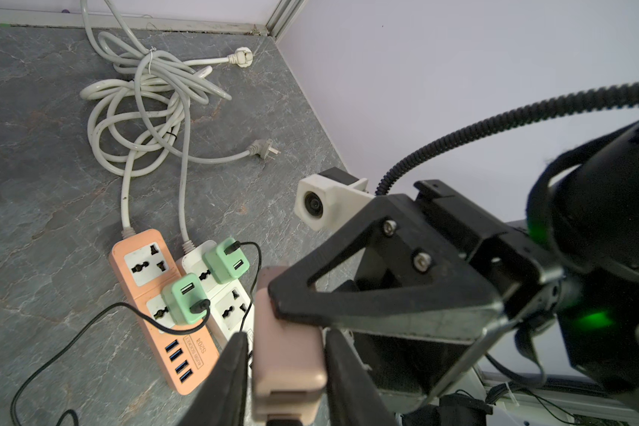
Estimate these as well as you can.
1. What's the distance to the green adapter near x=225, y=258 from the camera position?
It's 27.2cm away.
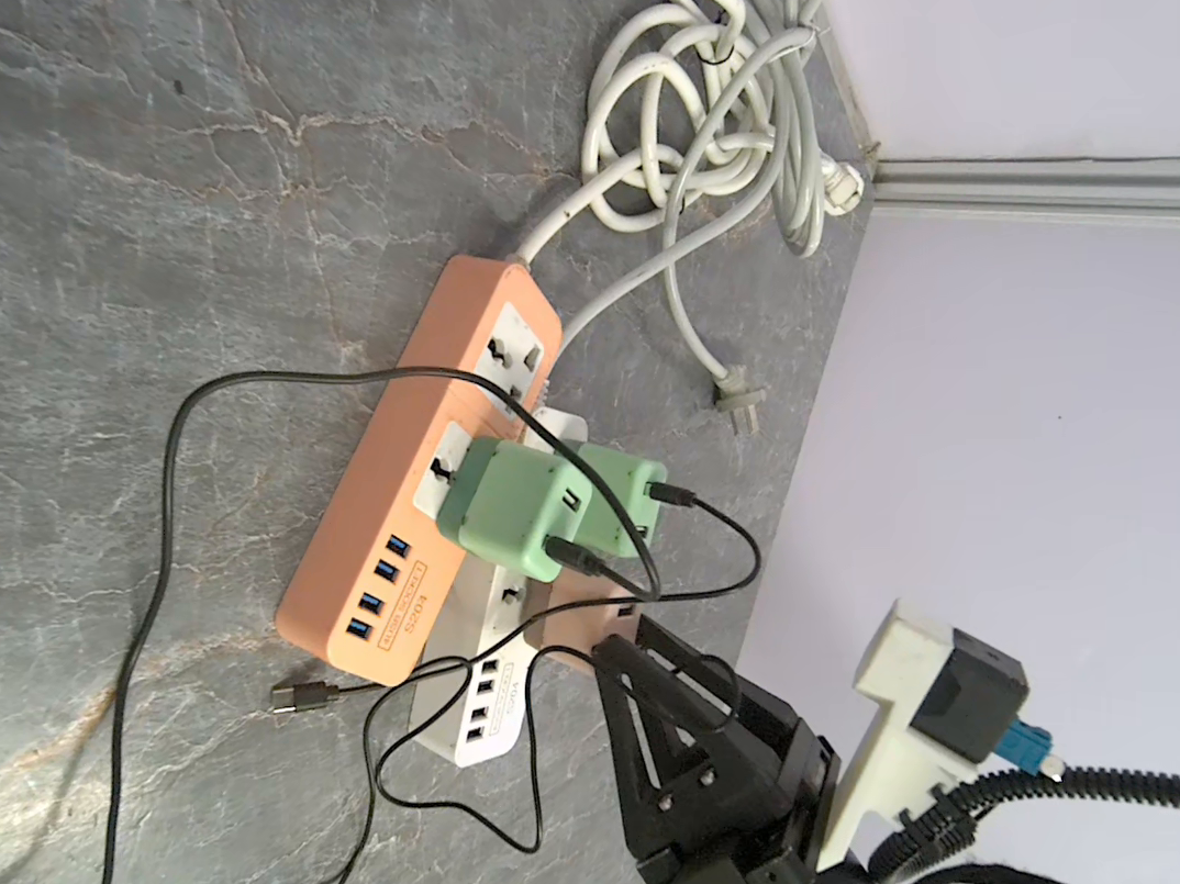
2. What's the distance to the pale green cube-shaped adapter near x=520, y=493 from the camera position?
It's 26.7cm away.
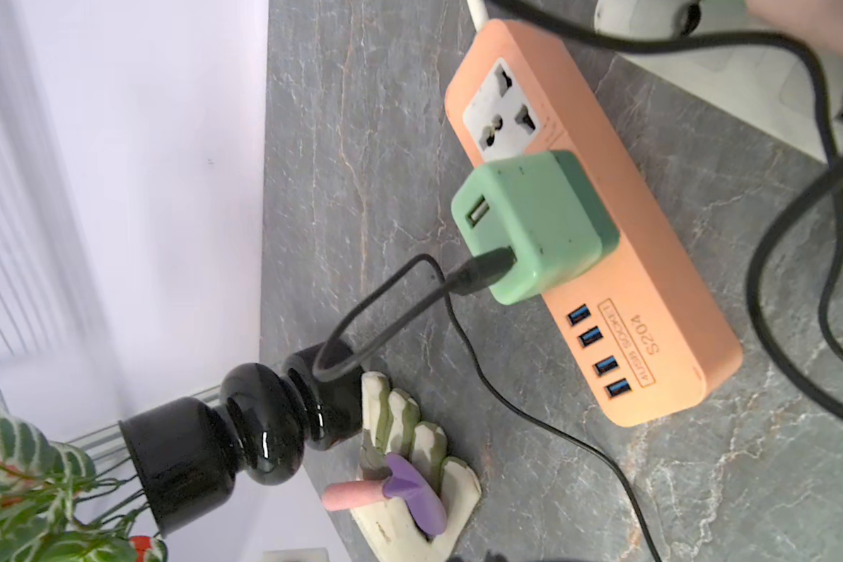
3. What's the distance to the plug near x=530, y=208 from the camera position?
It's 14.8cm away.
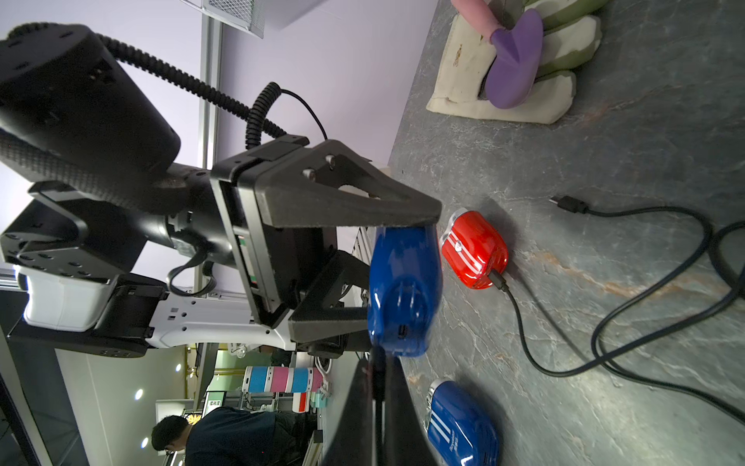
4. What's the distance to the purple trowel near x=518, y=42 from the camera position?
It's 24.4cm away.
